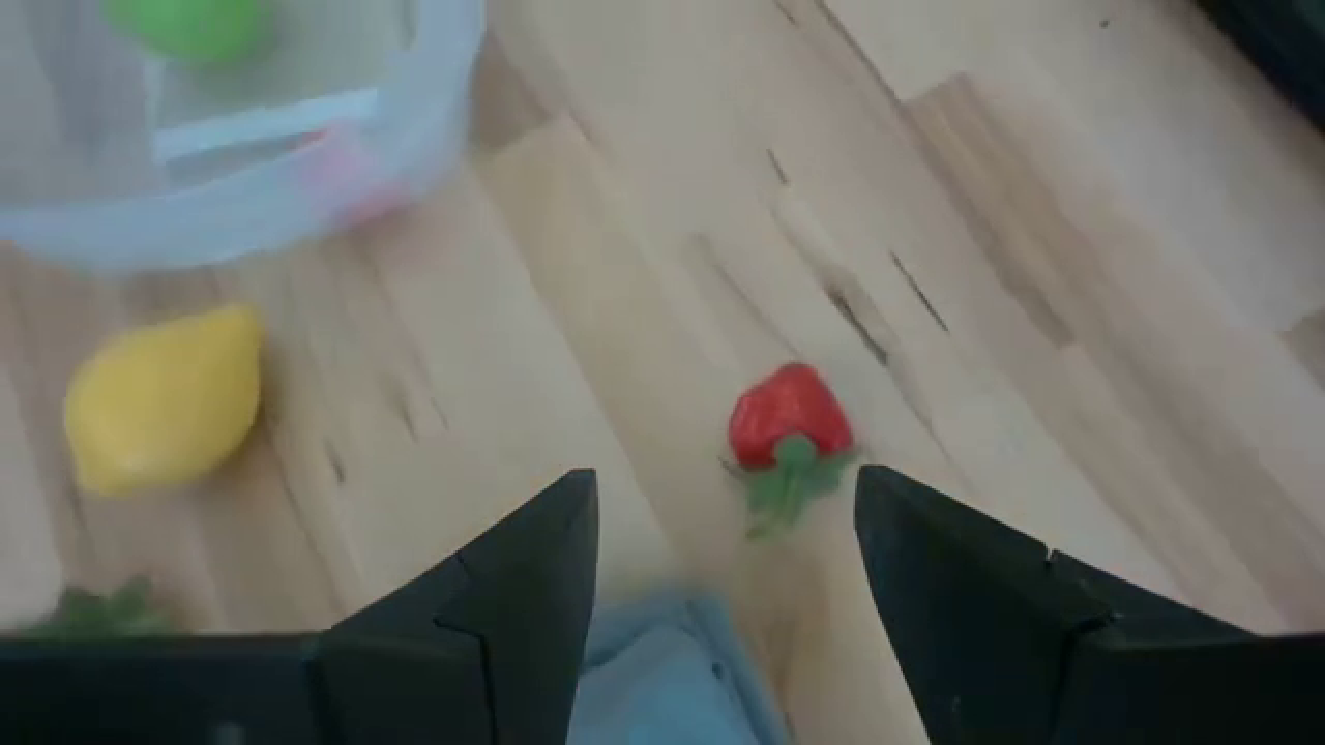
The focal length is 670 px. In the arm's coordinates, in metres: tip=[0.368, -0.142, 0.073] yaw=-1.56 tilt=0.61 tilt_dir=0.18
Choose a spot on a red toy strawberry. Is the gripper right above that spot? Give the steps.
Red toy strawberry: at (789, 431)
Spot straight below the gripper: (739, 511)
Gap right in the image ≈ 0.013 m
Gap up in the image ≈ 0.019 m
Image right, in the arm's axes = (cos(yaw), sin(yaw)) = (cos(-1.56), sin(-1.56)) = (0.011, -1.000)
Image up, in the arm's axes = (-sin(yaw), cos(yaw)) = (1.000, 0.011)
Move = gap right * image right + gap up * image up = 0.013 * (0.011, -1.000) + 0.019 * (1.000, 0.011) = (0.019, -0.013) m
New position = tip + move = (0.368, -0.142) + (0.019, -0.013) = (0.387, -0.155) m
Distance to move = sqrt(0.019^2 + (-0.013)^2) = 0.023 m
Lined up (within 0.02 m)? 0.023 >= 0.02, so no
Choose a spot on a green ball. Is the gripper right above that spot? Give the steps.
Green ball: at (203, 32)
Spot straight below the gripper: (739, 511)
Gap right in the image ≈ -0.170 m
Gap up in the image ≈ 0.154 m
Image right, in the arm's axes = (cos(yaw), sin(yaw)) = (cos(-1.56), sin(-1.56)) = (0.011, -1.000)
Image up, in the arm's axes = (-sin(yaw), cos(yaw)) = (1.000, 0.011)
Move = gap right * image right + gap up * image up = -0.170 * (0.011, -1.000) + 0.154 * (1.000, 0.011) = (0.152, 0.172) m
New position = tip + move = (0.368, -0.142) + (0.152, 0.172) = (0.520, 0.030) m
Distance to move = sqrt(0.152^2 + 0.172^2) = 0.230 m
Lined up (within 0.02 m)? 0.230 >= 0.02, so no
